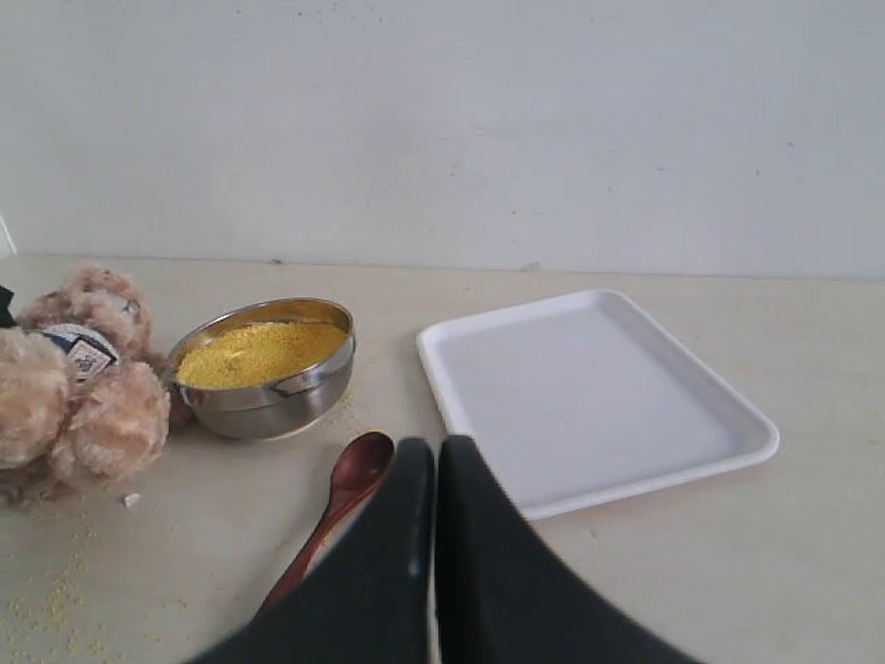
**Can you tell how far the spoon is from the camera in mm? No need to be exact.**
459mm

**please estimate depth for the round steel bowl
Report lengths in mm. No need to be exact.**
463mm

**Determine the physical width of the round steel bowl. Report lengths in mm. No need to be exact.**
124mm

